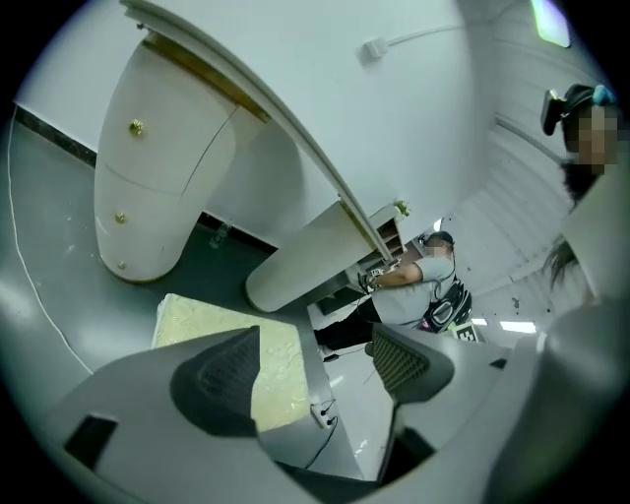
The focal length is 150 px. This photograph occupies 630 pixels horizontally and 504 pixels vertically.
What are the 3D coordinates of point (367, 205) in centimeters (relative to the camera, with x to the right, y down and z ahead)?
(41.6, -36.8, 110.3)

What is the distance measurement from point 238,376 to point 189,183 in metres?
0.388

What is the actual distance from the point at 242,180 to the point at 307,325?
3.472ft

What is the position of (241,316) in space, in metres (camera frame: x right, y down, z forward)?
(-0.166, 0.147, 0.303)

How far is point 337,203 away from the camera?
590mm

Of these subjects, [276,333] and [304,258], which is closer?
[276,333]

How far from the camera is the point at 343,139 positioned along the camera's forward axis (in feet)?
2.208

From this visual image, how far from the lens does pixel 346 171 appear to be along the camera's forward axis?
2.743 ft

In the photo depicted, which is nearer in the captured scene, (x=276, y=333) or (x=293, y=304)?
(x=276, y=333)

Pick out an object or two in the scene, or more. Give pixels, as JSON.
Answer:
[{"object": "stool", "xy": [196, 319]}]

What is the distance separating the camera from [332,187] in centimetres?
89.4

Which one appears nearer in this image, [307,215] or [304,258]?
[304,258]

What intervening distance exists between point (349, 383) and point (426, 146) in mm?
2339

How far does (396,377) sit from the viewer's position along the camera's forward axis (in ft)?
0.190

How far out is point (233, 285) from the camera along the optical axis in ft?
2.513

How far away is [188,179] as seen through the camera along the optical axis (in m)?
0.250

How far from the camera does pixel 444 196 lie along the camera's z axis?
126.9cm

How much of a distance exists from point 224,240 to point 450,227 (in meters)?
4.397
